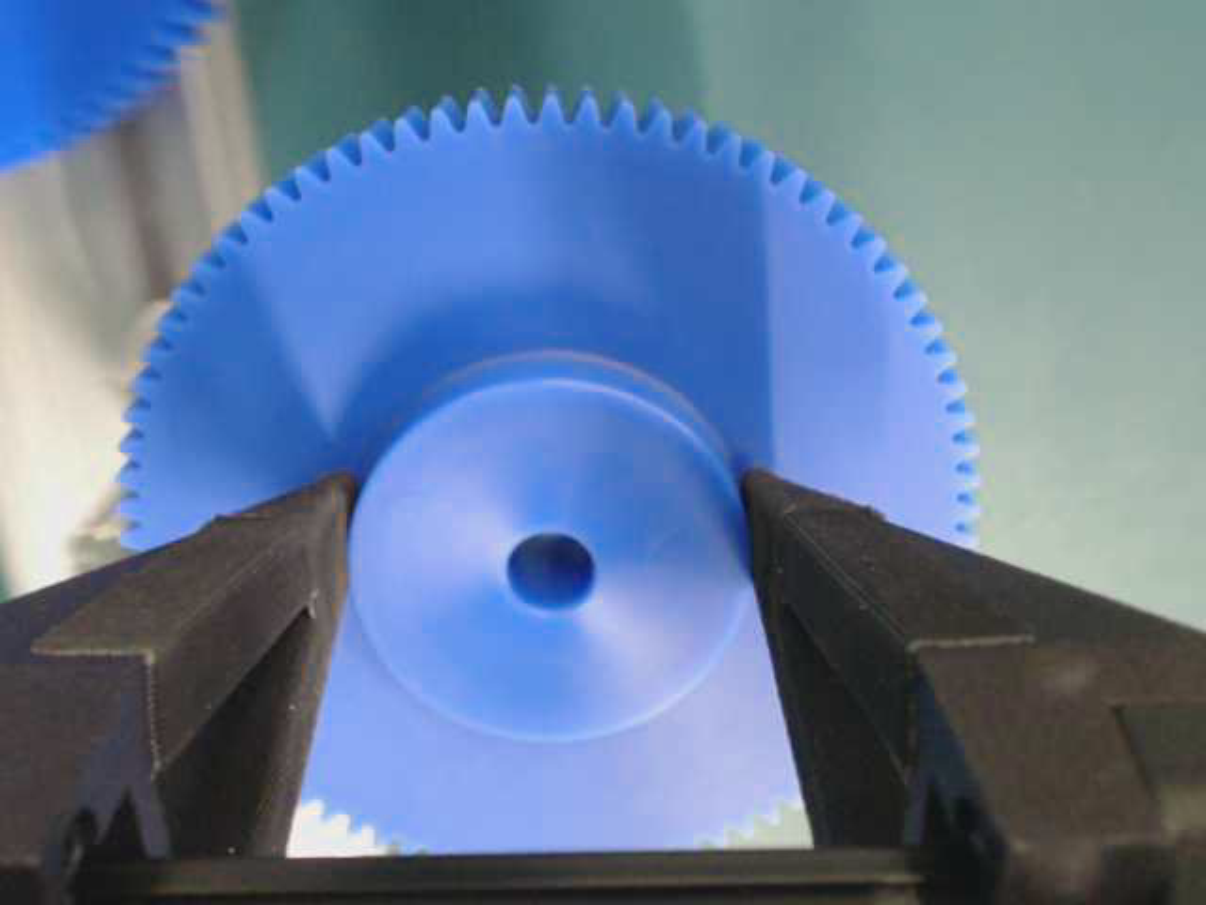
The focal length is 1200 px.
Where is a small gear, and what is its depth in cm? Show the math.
Pixel: (547, 547)
Opposite edges: (342, 628), (882, 246)
Size in pixels = √((882 - 342)² + (628 - 246)²) = 661 px
Real size ≈ 8.7 cm
Distance = focal length × real size / size in pixels = 1200 × 8.7 / 661 = 15.8 cm
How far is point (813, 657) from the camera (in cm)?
13.8
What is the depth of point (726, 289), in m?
0.155
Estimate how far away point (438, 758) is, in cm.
16.9
